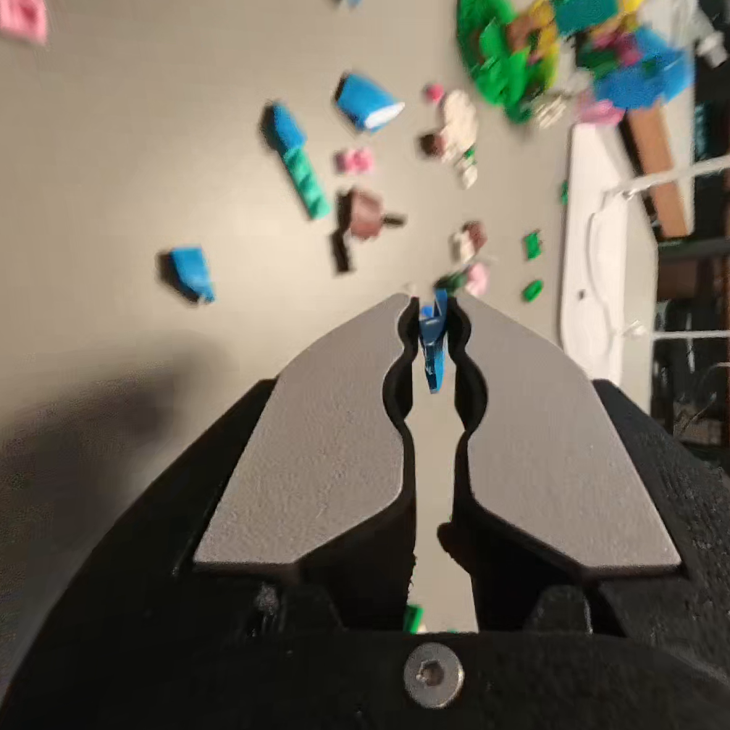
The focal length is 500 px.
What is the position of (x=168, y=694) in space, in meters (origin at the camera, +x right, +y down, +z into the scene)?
(-0.018, 0.032, 0.054)

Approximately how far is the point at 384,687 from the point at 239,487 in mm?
37

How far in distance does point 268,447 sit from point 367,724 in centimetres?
4.4

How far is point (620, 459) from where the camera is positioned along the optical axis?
0.075 meters

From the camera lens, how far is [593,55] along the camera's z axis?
236 millimetres

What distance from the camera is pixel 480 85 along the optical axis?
259mm

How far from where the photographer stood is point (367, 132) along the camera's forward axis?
19.6 cm

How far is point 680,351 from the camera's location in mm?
2400

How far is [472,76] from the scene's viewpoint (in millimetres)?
257

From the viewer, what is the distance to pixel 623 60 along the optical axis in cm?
22.8

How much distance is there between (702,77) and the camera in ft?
5.560

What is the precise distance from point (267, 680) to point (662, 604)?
4.5 cm

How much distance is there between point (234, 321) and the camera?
0.505 feet

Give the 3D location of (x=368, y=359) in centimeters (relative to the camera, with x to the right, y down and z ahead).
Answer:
(0.2, -0.2, 10.2)

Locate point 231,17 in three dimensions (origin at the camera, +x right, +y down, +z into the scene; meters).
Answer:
(-0.039, -0.107, 0.152)
